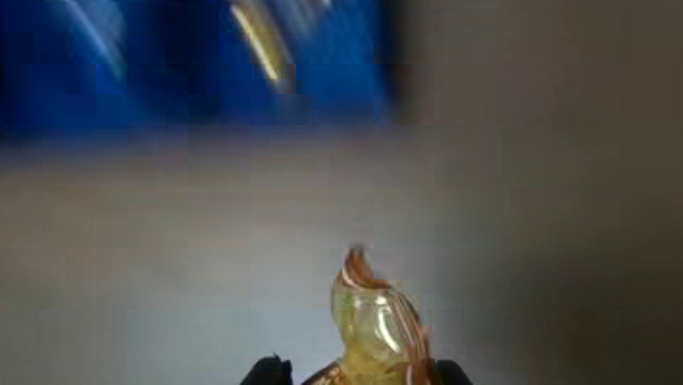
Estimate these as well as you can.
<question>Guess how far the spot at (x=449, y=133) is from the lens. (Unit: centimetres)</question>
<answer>26.0 cm</answer>
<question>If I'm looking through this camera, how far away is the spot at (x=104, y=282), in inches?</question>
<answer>10.9 in</answer>
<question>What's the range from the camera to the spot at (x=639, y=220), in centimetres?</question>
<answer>24.2 cm</answer>
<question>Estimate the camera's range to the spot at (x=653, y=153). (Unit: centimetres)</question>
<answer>24.4 cm</answer>
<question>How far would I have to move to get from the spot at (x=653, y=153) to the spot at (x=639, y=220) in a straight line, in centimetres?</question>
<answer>2.8 cm</answer>
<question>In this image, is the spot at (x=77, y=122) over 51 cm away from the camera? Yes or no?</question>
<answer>No</answer>
